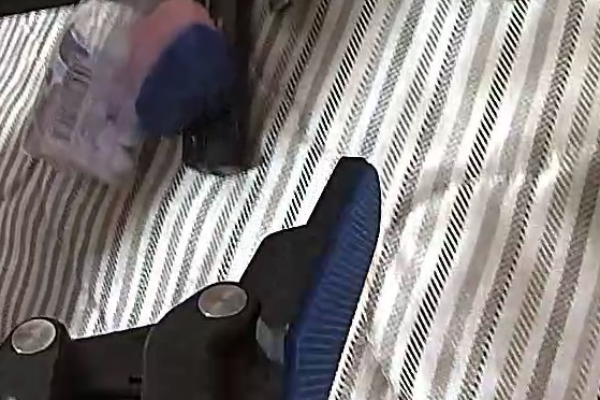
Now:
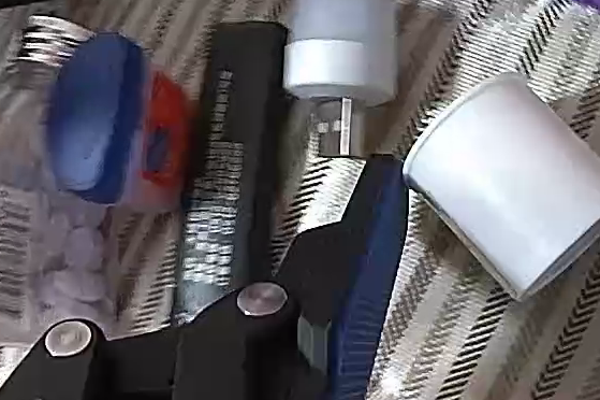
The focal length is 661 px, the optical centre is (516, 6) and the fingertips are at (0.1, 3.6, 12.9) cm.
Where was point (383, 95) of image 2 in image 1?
out of view
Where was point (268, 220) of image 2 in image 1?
[245, 67]
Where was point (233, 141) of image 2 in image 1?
[217, 18]
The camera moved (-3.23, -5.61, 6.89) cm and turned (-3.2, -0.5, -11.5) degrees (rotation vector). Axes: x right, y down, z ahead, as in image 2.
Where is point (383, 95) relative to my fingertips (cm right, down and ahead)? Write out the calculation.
In image 1: out of view, so can't triangulate
Estimated depth ≈ 13.2 cm
Right of the camera = (x − centre x) × depth ÷ focal length = (383 − 516) × 13.2 ÷ 661 = -2.7 cm
Down from the camera = (y − centre y) × depth ÷ focal length = (95 − 6) × 13.2 ÷ 661 = 1.8 cm
From the fingertips = (right, down, depth) − fingertips = (-2.7, 1.8, 13.2) − (0.1, 3.6, 12.9) = (-2.8, -1.8, 0.3) cm
If I closed now, would that point be between the fingertips? maybe
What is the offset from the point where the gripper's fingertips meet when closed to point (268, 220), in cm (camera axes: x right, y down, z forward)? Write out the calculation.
In image 1: (245, 67)
Lens distortion: too large to triangulate
Estimated depth ≈ 13.0 cm
Right of the camera ≈ -5.4 cm
Down from the camera ≈ 4.6 cm
From the fingertips = (right, down, depth) − fingertips = (-5.4, 4.6, 13.0) − (0.1, 3.6, 12.9) = (-5.5, 1.0, 0.1) cm
If I closed now, would that point be between the fingertips? no
